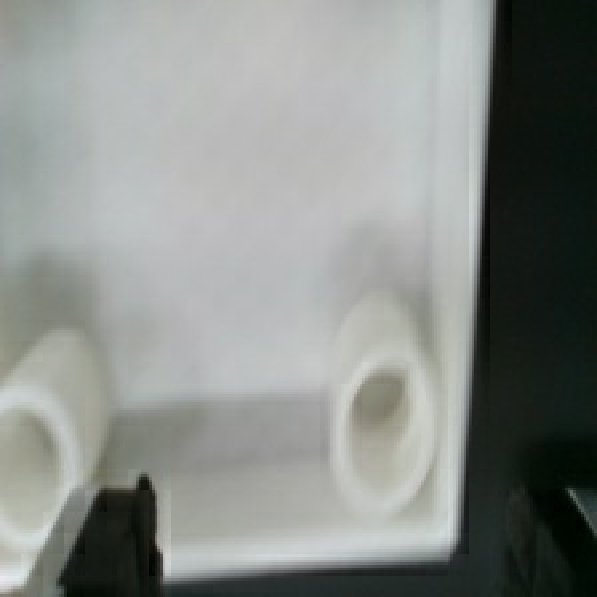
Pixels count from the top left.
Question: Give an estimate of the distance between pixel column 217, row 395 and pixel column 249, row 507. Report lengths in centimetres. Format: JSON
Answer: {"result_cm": 2.6}

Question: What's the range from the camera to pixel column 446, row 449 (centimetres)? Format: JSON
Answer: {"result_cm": 16.6}

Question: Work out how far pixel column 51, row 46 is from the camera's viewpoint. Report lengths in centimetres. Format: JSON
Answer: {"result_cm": 13.6}

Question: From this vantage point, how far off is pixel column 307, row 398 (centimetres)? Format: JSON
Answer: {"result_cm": 16.1}

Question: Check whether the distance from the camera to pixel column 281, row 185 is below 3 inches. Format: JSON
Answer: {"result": false}

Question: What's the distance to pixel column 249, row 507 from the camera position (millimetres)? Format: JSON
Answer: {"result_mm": 155}

